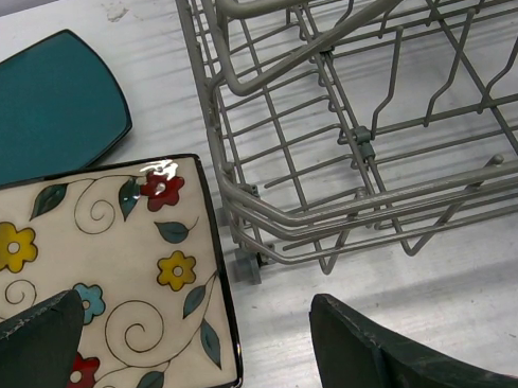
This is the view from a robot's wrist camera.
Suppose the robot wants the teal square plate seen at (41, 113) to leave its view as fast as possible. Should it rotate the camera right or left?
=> right
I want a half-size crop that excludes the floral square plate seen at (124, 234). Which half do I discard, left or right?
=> left
